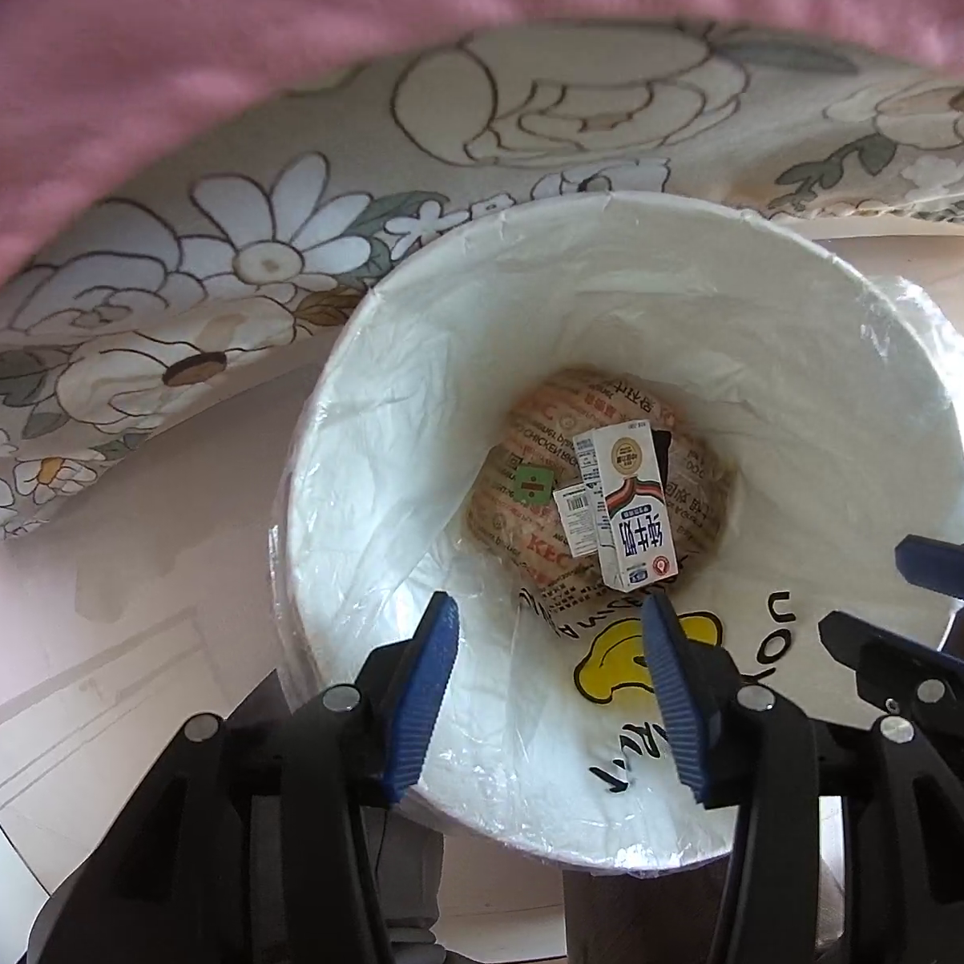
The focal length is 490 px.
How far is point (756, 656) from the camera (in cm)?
25.3
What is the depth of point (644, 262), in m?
0.167
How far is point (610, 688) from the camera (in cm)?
27.2
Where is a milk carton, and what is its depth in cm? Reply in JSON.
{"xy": [634, 506], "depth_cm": 35.4}
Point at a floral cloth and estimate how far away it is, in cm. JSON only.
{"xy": [245, 273], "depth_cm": 9.2}
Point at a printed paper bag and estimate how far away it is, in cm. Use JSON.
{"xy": [542, 473], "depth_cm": 39.3}
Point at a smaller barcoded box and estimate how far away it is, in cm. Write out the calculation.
Position in the image: (575, 519)
Edges: (570, 486), (589, 556)
Apparent size = √((589 − 570)² + (556 − 486)²) = 73 px
Actual size ≈ 5.7 cm
Distance = focal length × actual size / apparent size = 490 × 5.7 / 73 = 38.3 cm
